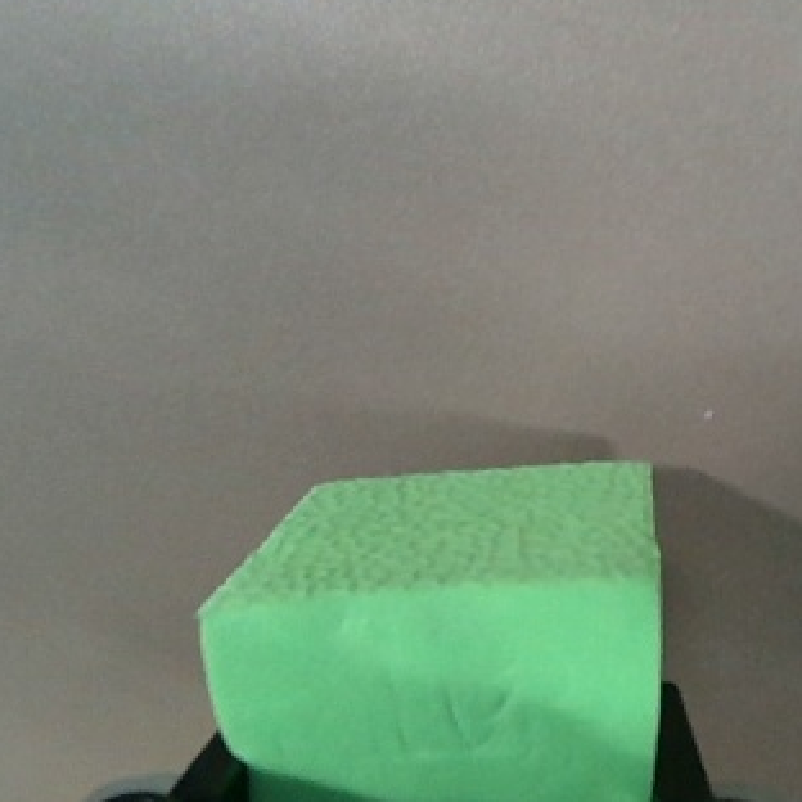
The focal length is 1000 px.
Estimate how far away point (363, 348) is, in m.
0.194
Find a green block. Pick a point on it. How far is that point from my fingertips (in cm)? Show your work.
Where the fingertips would meet: at (464, 760), depth ≈ 16.4 cm
Green block: at (435, 649), depth ≈ 12.2 cm
Forward = object depth - fingertip depth = 12.2 - 16.4 = -4.2 cm
Right of the fingertips ≈ -0.1 cm
Down from the fingertips ≈ -3.0 cm
Total distance = √(forward² + right² + down²) = √((-4.2)² + (-0.1)² + (-3.0)²) = 5.2 cm
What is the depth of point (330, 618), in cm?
12.3
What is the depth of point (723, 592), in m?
0.192
